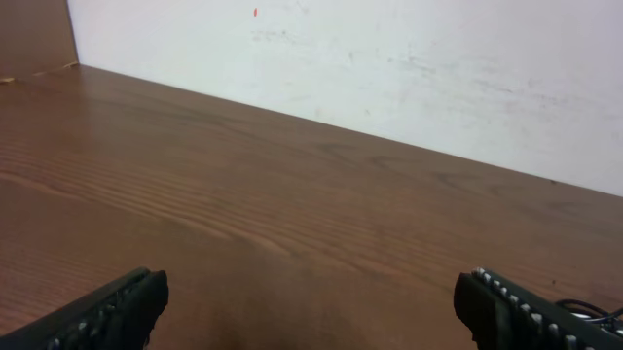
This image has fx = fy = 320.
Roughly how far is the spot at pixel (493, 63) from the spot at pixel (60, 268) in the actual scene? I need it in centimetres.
62.8 cm.
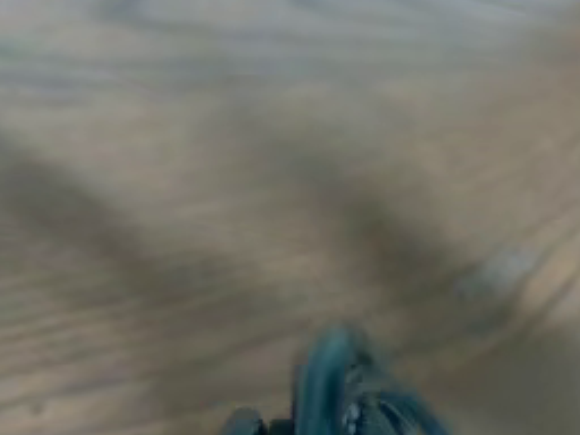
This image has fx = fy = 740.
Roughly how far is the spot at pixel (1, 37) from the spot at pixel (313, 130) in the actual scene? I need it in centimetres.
17.5 cm.
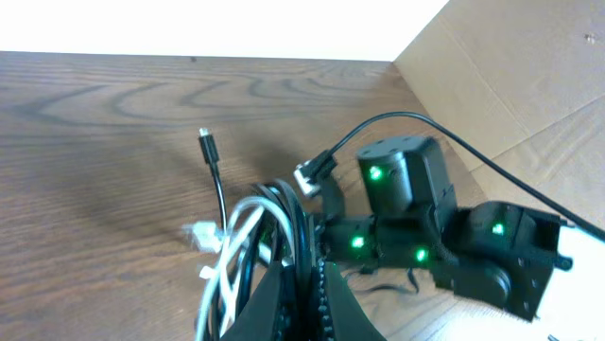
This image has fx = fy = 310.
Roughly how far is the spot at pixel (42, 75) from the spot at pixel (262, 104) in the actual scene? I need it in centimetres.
32.7 cm.
